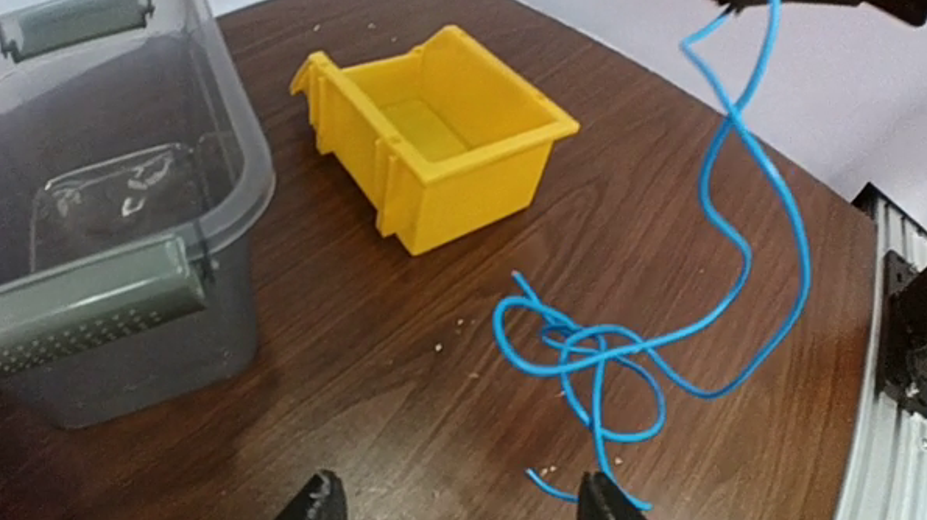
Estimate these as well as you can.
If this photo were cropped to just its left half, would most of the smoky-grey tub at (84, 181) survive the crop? Yes.
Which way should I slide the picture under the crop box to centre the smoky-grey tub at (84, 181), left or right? Right.
